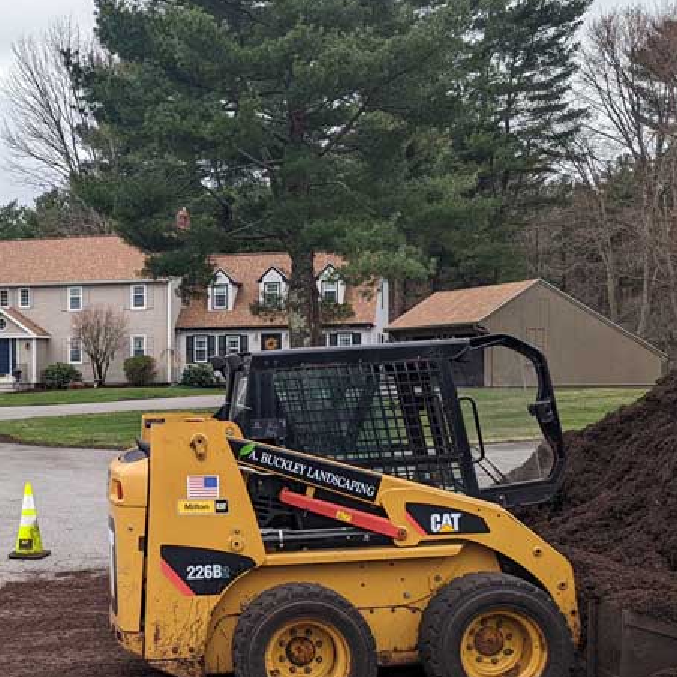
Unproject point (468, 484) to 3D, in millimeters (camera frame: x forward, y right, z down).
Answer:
(5960, 714, 807)

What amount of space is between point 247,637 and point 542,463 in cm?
319

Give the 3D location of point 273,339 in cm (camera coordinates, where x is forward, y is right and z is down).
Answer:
(5318, -322, 4)

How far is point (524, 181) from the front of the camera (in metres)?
56.0

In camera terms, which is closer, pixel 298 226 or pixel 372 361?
pixel 372 361

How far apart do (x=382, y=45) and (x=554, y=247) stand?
30856mm

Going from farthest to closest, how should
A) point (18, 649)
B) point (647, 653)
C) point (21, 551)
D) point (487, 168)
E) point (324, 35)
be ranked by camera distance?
1. point (487, 168)
2. point (324, 35)
3. point (21, 551)
4. point (18, 649)
5. point (647, 653)

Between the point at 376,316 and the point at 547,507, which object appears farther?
the point at 376,316

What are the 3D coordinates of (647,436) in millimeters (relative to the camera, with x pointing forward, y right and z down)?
(7472, 2120, 676)

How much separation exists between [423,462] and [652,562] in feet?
5.03

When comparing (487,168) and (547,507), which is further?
(487,168)

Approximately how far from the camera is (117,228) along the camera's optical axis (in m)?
28.4

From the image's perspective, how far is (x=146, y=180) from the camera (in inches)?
1057

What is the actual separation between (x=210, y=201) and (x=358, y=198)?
393cm

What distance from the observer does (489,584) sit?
5.46 m

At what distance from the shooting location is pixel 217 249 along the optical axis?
2843 centimetres

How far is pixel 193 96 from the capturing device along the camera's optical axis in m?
27.0

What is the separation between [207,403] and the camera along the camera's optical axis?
37039 millimetres

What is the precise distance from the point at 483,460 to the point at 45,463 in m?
14.9

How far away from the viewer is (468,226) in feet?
98.2

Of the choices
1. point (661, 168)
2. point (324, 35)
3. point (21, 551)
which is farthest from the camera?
point (661, 168)

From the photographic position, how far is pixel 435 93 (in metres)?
27.1

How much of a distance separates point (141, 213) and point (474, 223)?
29.9 ft
